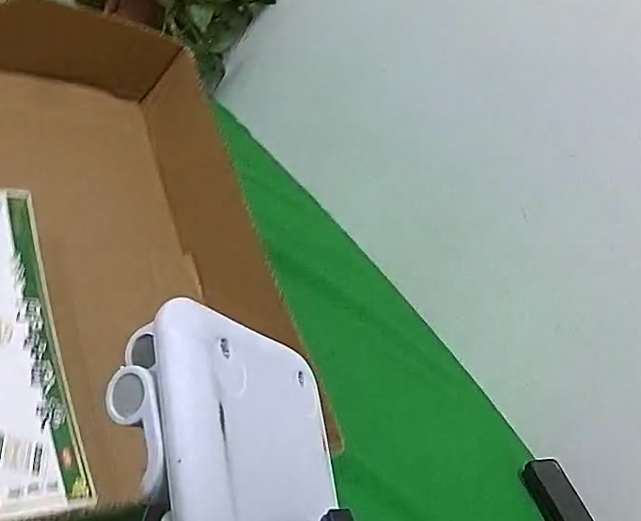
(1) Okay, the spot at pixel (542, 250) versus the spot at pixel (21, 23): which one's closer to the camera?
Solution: the spot at pixel (21, 23)
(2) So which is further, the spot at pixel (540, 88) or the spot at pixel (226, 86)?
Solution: The farther one is the spot at pixel (226, 86).
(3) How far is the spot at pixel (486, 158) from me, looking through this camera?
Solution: Looks like 77.5cm.
